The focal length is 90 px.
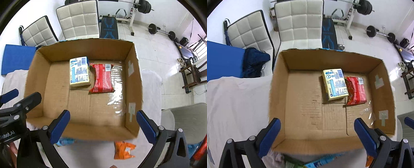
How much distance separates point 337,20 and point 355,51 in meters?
0.775

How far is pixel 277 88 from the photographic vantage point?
231mm

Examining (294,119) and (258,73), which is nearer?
(294,119)

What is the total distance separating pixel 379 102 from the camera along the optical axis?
10.13 inches

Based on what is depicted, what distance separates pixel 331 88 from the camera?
0.274m

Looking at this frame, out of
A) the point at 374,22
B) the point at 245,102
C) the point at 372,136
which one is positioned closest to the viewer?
the point at 372,136

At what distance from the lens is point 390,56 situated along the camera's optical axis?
1.336 meters

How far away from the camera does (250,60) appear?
24.33 inches

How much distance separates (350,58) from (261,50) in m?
0.794

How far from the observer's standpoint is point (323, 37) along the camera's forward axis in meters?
1.191

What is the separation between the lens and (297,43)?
82.1 cm

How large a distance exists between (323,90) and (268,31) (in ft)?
2.333

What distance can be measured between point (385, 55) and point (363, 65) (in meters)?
1.775

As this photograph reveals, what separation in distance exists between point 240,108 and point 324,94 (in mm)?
337

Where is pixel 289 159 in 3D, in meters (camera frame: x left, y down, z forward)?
(0.074, 0.238, 0.215)

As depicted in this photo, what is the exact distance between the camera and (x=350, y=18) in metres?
1.234

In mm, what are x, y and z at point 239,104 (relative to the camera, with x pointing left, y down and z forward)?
(290, 74, 279)

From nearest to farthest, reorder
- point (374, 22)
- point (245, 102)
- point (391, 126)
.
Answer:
1. point (391, 126)
2. point (245, 102)
3. point (374, 22)

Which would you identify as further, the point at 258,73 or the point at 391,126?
the point at 258,73

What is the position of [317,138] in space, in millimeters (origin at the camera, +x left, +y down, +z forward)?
(-18, 170, 252)

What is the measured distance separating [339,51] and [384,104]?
0.231 m

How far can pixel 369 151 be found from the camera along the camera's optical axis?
0.054m

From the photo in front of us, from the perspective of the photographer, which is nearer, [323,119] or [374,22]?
[323,119]
